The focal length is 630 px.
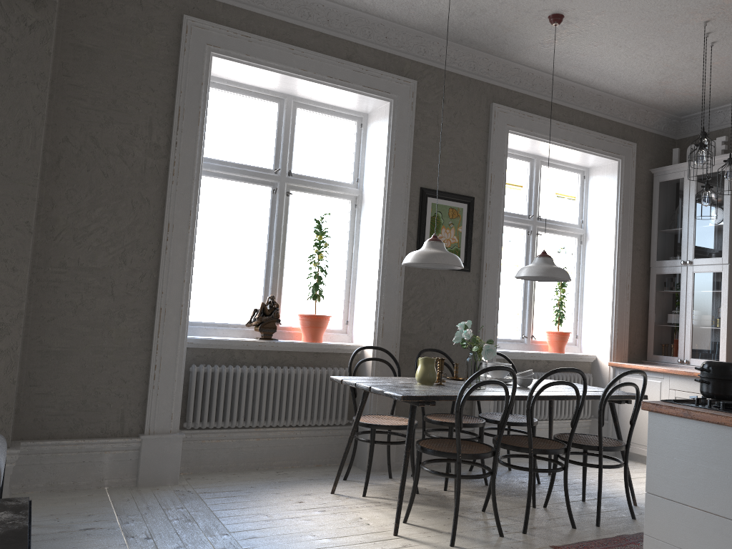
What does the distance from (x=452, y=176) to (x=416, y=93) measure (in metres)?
0.71

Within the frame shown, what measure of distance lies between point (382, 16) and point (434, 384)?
2671 mm

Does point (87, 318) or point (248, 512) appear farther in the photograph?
point (87, 318)

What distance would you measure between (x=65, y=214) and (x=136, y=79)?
3.10 feet

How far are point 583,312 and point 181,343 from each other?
393 centimetres

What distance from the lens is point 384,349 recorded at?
455cm

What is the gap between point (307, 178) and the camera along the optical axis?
491cm

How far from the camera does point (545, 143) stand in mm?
5630

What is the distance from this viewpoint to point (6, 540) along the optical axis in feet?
6.96

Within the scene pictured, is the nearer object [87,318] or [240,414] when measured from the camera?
[87,318]

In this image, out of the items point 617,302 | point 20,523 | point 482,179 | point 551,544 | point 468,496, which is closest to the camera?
point 20,523

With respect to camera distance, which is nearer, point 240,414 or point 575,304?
point 240,414

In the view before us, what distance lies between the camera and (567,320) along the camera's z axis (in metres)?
11.1

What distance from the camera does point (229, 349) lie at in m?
4.40

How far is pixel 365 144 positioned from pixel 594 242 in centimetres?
256

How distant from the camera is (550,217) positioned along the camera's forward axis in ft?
35.9

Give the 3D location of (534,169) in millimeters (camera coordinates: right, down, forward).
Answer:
(1346, -999, 6042)

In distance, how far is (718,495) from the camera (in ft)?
7.43

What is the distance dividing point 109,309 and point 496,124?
332cm

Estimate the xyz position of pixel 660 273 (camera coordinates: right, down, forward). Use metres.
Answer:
(2.56, -0.01, 6.05)

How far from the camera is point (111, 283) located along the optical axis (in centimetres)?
384

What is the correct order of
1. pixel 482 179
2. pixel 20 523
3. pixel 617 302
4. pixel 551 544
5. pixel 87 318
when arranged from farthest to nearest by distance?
pixel 617 302
pixel 482 179
pixel 87 318
pixel 551 544
pixel 20 523

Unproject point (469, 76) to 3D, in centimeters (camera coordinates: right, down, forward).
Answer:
(62, -163, 521)
